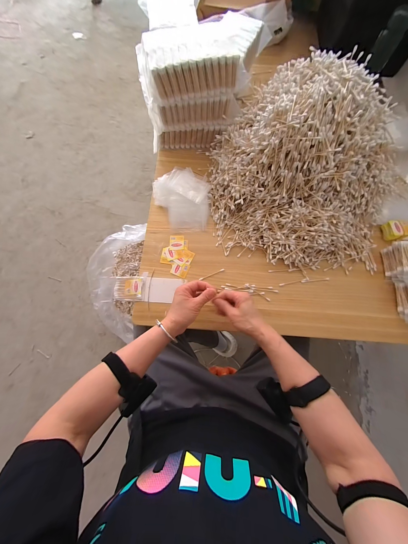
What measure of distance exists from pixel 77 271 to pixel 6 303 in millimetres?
451

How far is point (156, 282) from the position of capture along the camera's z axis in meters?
0.504

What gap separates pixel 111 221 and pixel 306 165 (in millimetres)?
1019

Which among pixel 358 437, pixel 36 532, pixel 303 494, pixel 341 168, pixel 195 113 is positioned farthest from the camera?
pixel 195 113

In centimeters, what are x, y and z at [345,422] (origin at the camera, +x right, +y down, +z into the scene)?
(18.7, 19.8, 26.1)

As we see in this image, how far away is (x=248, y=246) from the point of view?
50.9 cm

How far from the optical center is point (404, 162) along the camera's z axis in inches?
20.83

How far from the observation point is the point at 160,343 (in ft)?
1.164

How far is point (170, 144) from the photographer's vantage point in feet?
1.971

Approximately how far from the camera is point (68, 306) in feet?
3.351

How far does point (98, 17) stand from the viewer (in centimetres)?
162.5

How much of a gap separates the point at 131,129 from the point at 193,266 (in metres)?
1.262

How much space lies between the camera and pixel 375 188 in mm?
462

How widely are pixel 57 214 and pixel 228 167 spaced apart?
3.885ft

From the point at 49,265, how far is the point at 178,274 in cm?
100.6

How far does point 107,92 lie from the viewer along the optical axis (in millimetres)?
1331

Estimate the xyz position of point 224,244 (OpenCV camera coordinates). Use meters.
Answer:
(0.053, -0.072, 0.520)

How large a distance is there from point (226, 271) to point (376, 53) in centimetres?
71.5

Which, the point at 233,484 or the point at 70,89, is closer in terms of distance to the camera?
the point at 233,484

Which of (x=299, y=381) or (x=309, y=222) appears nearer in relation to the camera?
(x=299, y=381)

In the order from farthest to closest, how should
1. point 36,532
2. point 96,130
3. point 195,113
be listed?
point 96,130
point 195,113
point 36,532

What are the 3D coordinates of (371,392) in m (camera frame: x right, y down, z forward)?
(0.580, 0.417, 0.684)

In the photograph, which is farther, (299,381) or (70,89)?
(70,89)
